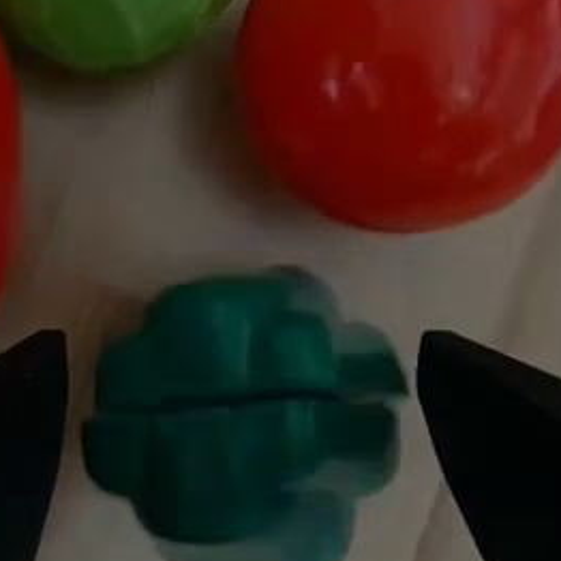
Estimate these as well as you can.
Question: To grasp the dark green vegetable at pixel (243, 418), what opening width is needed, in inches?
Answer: 1.7 in.

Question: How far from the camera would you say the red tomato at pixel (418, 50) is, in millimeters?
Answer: 94 mm.

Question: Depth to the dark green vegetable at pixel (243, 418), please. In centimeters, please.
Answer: 9.1 cm.

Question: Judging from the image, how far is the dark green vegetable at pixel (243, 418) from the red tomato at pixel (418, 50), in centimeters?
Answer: 5.5 cm.

